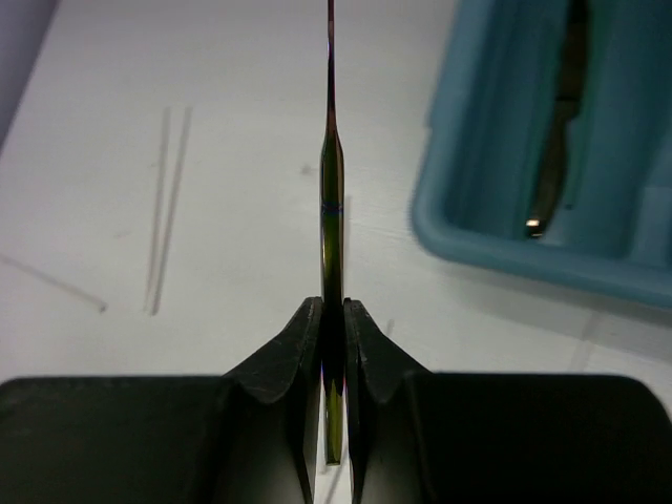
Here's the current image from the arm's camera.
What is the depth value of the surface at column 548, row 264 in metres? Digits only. 0.219
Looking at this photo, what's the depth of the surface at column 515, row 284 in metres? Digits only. 0.307
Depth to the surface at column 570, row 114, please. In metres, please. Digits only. 0.308
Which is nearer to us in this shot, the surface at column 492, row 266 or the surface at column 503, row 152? surface at column 492, row 266
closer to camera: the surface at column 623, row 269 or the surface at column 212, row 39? surface at column 623, row 269
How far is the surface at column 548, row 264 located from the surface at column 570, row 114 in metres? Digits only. 0.155
